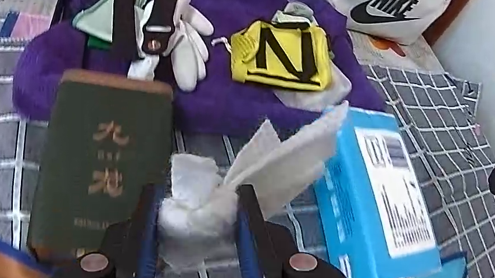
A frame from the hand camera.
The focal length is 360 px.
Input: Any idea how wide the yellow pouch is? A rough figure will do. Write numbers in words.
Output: Ten centimetres
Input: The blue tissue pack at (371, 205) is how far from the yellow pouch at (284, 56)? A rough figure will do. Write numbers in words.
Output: Eighteen centimetres
